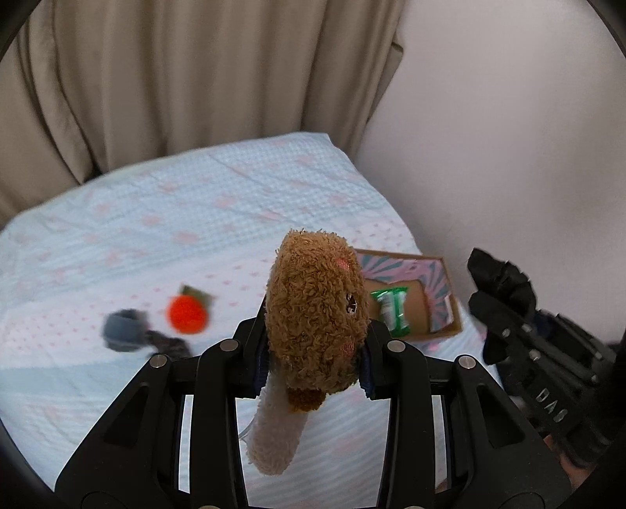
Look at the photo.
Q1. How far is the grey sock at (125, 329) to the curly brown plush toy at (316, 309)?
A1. Around 42.0 cm.

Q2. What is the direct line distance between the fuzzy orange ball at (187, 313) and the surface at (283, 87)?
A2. Around 72.2 cm.

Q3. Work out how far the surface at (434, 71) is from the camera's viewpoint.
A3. Around 49.5 cm.

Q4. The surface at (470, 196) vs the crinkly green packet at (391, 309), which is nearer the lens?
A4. The crinkly green packet at (391, 309).

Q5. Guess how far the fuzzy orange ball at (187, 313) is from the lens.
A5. Around 36.4 cm.

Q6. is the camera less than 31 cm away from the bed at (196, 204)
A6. Nope.

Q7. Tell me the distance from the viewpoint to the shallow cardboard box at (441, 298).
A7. Around 42.8 cm.

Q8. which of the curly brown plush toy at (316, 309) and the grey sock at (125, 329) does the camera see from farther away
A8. The grey sock.

